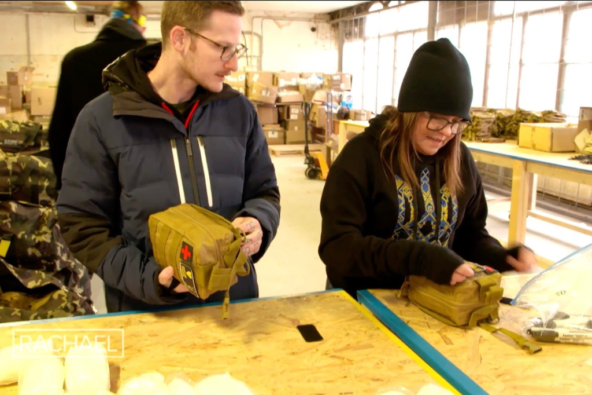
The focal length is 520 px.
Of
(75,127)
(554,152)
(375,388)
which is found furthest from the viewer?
(554,152)

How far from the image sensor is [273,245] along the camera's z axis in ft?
14.2

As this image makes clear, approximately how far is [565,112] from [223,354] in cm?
586

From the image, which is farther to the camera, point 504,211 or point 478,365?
point 504,211

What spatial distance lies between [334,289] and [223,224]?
1.55 feet

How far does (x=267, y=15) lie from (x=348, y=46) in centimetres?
199

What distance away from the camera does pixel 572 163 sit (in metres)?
3.17

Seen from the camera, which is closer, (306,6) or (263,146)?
(263,146)

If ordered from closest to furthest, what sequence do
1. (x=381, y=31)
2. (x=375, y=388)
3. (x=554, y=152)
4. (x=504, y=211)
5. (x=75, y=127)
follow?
(x=375, y=388) → (x=75, y=127) → (x=554, y=152) → (x=504, y=211) → (x=381, y=31)

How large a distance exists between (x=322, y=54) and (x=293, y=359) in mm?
11808

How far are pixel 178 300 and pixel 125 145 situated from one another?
1.35 feet

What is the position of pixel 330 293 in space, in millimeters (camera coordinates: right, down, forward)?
(98, 271, 1455)

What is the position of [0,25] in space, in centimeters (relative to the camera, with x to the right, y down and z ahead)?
(-616, -357, 1077)

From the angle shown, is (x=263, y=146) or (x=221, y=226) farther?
(x=263, y=146)

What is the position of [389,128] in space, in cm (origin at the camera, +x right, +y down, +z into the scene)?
(28, -20, 153)

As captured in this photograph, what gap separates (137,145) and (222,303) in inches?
18.5

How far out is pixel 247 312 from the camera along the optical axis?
4.36 feet

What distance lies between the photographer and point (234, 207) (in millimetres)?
1438

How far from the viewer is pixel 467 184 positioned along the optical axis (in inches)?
63.0

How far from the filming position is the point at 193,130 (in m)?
1.37

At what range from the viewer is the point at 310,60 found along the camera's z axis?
12.3m

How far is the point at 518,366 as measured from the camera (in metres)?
1.10

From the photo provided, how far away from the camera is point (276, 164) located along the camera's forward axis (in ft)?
27.0
